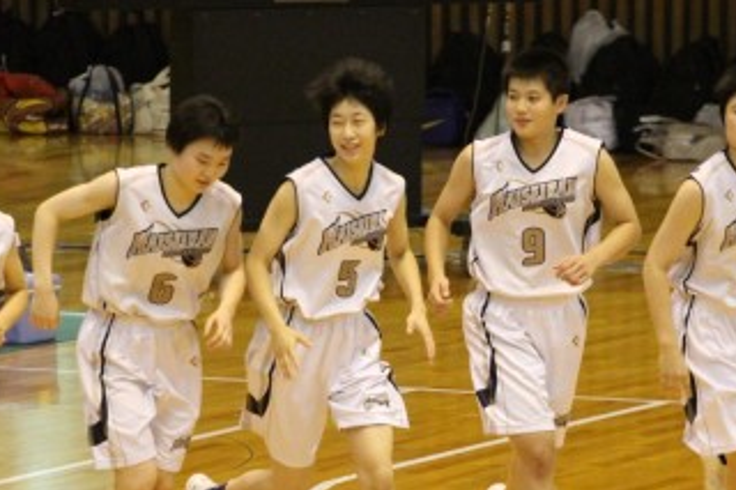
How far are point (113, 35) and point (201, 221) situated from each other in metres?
27.4

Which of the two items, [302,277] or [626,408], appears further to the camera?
[626,408]

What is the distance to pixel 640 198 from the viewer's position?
32.0 metres

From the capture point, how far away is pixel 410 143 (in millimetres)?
27079

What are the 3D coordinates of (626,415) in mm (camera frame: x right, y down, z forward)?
(1092, 718, 19778)

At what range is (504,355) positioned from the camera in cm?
1409

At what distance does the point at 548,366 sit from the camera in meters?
14.2

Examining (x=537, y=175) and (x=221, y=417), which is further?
(x=221, y=417)

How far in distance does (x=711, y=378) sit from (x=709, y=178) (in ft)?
2.03

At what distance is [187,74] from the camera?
25862 millimetres

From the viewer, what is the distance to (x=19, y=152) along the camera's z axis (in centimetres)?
3716

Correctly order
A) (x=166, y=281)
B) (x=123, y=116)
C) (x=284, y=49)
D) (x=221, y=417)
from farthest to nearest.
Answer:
(x=123, y=116) > (x=284, y=49) > (x=221, y=417) > (x=166, y=281)

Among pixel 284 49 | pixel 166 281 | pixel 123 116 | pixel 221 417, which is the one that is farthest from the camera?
pixel 123 116

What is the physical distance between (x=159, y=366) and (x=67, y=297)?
1145 cm

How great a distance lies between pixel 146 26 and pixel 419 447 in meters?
22.6

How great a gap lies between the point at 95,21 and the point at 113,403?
28.8 meters

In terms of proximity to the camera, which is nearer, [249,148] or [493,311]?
[493,311]

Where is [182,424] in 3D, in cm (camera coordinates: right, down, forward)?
(-54, 52, 1356)

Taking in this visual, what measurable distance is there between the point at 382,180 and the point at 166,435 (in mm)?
1040

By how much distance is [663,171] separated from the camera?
35404 mm

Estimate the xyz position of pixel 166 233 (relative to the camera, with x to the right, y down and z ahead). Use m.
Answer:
(-0.58, -0.03, 13.47)

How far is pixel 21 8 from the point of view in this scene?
142 feet

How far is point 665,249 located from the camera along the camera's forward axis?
14.4 metres
